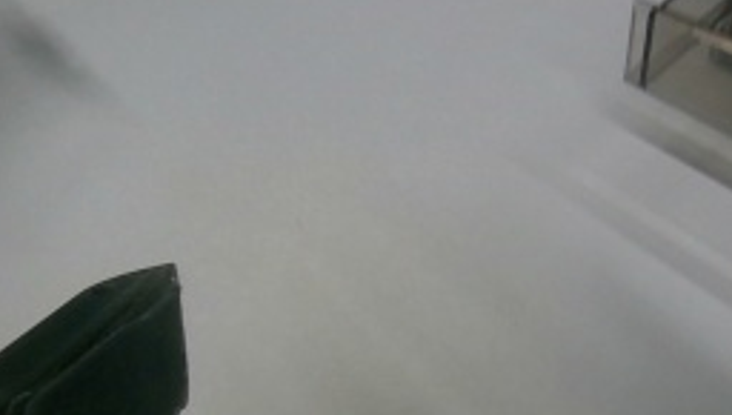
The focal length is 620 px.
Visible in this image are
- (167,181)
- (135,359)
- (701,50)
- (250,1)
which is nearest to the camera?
(135,359)

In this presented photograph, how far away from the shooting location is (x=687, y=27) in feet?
0.544

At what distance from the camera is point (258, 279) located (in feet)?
0.713

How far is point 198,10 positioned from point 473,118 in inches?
6.78

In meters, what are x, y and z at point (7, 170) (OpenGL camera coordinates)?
(-0.155, 0.015, -0.283)

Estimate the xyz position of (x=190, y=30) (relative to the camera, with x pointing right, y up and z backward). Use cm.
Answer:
(-8.8, 8.9, -32.9)

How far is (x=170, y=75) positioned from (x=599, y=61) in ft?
0.640

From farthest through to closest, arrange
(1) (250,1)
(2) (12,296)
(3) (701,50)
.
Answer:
1. (1) (250,1)
2. (2) (12,296)
3. (3) (701,50)

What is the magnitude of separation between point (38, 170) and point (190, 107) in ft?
0.227

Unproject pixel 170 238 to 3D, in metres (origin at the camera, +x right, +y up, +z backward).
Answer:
(-0.073, -0.012, -0.238)

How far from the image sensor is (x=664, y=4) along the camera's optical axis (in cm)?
17.3

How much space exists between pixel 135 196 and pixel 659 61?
198 millimetres

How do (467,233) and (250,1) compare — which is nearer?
(467,233)

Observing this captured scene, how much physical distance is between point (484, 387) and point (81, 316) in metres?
0.129

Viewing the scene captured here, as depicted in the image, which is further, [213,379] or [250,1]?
[250,1]

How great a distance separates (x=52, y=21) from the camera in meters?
0.360

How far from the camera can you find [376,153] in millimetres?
247

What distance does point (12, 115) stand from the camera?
309 millimetres

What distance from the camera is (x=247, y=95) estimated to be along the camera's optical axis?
0.939 feet

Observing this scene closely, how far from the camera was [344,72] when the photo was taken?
0.283m

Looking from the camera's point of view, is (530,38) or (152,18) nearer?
(530,38)

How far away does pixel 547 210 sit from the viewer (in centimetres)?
21.3

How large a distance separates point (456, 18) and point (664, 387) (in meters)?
0.194
